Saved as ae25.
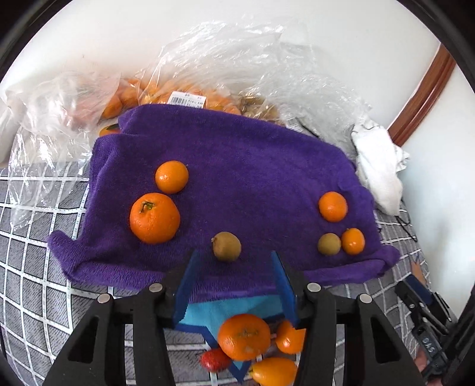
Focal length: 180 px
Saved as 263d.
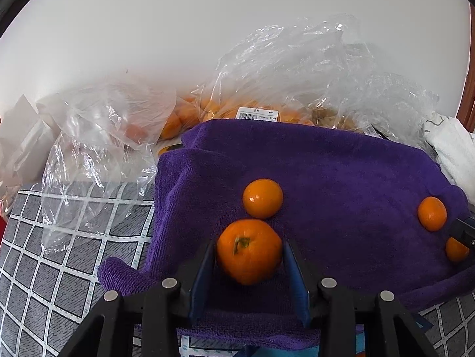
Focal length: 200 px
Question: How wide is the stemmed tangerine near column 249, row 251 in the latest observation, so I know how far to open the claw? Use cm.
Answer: Around 4 centimetres

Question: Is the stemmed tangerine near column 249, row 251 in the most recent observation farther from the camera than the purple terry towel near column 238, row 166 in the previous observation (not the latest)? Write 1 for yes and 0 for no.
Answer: 0

